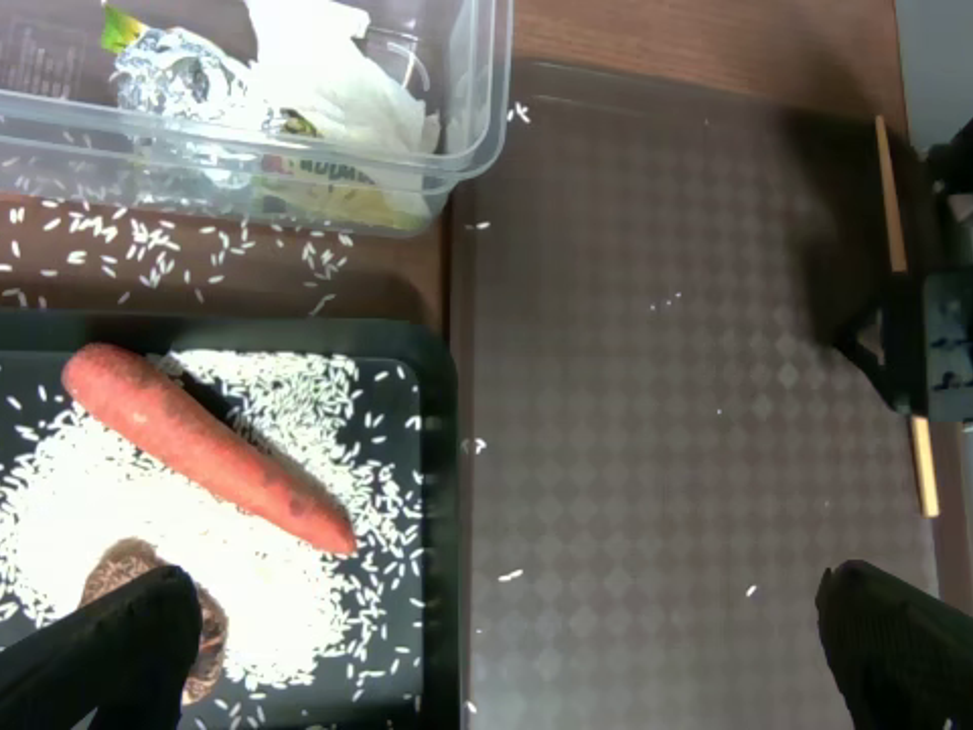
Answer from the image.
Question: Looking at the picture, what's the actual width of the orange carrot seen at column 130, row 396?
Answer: 2.4 cm.

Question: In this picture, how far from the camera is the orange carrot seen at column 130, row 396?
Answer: 25.2 cm.

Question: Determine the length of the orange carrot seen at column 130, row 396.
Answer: 13.1 cm.

